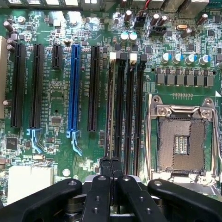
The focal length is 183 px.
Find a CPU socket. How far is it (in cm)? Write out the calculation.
Location: (183, 139)
Endpoints: (145, 136), (218, 136)
Size in the image = 218 - 145 = 73 px
True size ≈ 7.7 cm
Depth = focal length * true size / size in the image = 183 * 7.7 / 73 = 19.3 cm
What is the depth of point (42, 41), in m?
0.20
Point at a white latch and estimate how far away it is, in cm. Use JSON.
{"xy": [113, 56], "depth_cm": 17.9}
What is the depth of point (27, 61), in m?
0.20
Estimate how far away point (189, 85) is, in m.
0.19
